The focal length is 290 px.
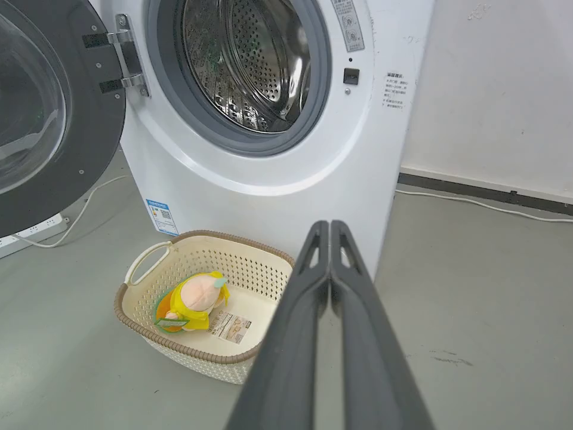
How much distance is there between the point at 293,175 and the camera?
0.57 meters

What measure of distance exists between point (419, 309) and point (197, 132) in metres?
0.62

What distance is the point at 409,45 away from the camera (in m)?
0.35

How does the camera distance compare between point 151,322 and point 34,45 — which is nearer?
point 34,45

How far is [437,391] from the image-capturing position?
0.51 m

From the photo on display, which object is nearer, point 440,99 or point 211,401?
point 211,401

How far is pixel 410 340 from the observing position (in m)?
0.59

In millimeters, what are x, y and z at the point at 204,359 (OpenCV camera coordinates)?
(-118, 210, 445)

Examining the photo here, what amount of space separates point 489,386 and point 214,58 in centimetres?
89.6

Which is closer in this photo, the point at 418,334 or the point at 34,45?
the point at 34,45

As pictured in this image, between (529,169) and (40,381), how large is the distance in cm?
133.5

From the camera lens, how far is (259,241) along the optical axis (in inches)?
27.61

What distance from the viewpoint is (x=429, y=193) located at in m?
1.00

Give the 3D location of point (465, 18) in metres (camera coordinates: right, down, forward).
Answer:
(0.463, -0.513, 0.695)

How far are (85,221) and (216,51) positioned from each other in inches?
26.33

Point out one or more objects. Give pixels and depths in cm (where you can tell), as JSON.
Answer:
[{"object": "white wall", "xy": [539, 89], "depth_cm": 70.6}, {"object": "white power strip", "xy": [8, 239]}]

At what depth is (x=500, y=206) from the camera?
0.91 metres

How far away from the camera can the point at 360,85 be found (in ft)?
1.38
